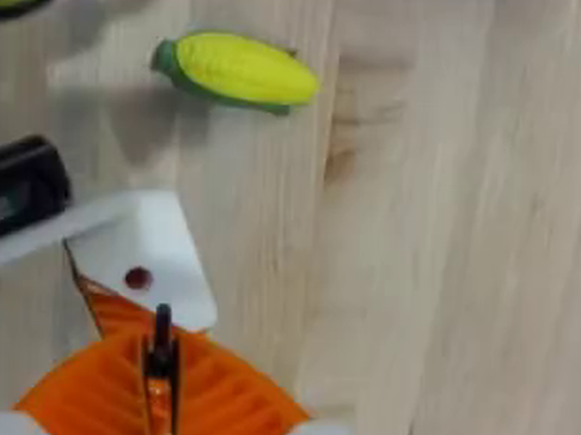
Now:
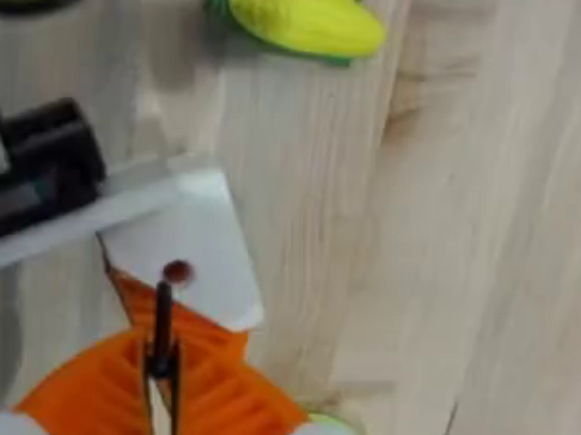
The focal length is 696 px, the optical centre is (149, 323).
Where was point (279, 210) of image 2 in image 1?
[234, 245]
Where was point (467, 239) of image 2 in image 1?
[409, 266]
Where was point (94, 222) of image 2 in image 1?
[61, 229]
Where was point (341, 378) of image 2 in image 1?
[302, 402]
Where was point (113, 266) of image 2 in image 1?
[80, 273]
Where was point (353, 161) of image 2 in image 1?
[299, 197]
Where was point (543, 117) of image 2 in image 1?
[467, 154]
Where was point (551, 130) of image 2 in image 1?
[475, 165]
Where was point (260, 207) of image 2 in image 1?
[216, 242]
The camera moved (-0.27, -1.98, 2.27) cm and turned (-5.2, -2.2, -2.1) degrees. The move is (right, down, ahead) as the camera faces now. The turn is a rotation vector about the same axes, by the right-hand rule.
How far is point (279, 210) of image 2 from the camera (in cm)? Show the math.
Same point in image 1: (234, 245)
Lens distortion: small
With the camera's turn undone = (234, 245) rotated by (5.2, 2.2, 2.1) degrees = (267, 183)
Shift in y = 183 - 210 = -27 px
Pixels from centre = 183 - 323 = -140 px
Depth = (focal length · move down - pixels from centre · move ahead) / shift = (696 · (-1.98) - (-140) · 2.27) / (-27) = (-1378.08 - (-317.8)) / (-27) = -1060.28 / (-27) = 39.3 cm
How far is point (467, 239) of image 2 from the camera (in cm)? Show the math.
Same point in image 1: (409, 266)
Lens distortion: small
With the camera's turn undone = (409, 266) rotated by (5.2, 2.2, 2.1) degrees = (446, 211)
Shift in y = 211 - 239 = -28 px
Pixels from centre = 211 - 323 = -112 px
Depth = (focal length · move down - pixels from centre · move ahead) / shift = (696 · (-1.98) - (-112) · 2.27) / (-28) = (-1378.08 - (-254.24)) / (-28) = -1123.84 / (-28) = 40.1 cm
